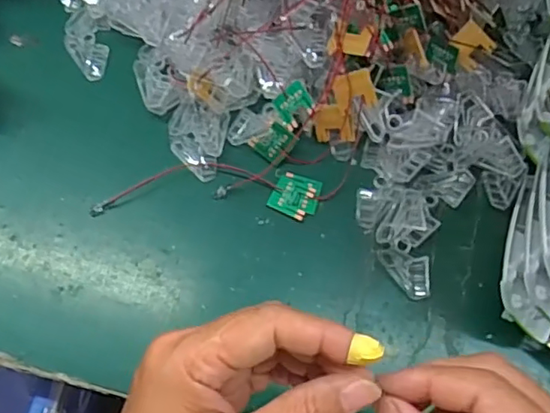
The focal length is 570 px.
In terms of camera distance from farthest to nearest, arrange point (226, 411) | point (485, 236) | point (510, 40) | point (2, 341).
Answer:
point (510, 40) → point (485, 236) → point (2, 341) → point (226, 411)

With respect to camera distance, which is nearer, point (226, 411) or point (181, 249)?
point (226, 411)

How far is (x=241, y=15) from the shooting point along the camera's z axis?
39.5 centimetres

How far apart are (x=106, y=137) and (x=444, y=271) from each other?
24.4 centimetres

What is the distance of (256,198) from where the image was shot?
38.0 cm

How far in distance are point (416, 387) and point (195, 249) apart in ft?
0.59

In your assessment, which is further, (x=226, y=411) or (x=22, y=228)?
(x=22, y=228)

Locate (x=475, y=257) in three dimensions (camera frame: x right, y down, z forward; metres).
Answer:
(0.131, 0.034, 0.376)

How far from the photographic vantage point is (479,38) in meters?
0.39

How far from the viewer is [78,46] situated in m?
0.41

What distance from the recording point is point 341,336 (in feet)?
0.73

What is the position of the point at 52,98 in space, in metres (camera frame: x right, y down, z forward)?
(-0.157, -0.076, 0.401)

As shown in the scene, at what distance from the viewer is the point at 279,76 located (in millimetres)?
393

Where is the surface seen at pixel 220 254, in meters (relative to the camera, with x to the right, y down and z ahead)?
(-0.035, 0.031, 0.369)

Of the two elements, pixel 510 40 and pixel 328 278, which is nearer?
pixel 328 278

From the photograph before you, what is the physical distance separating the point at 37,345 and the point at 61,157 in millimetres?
125

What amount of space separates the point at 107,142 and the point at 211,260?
111 mm

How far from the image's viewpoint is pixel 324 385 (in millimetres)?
227

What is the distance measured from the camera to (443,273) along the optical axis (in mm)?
372

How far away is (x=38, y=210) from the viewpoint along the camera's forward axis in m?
0.37

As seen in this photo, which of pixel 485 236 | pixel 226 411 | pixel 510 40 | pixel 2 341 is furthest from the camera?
pixel 510 40

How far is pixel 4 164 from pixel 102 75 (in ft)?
0.30
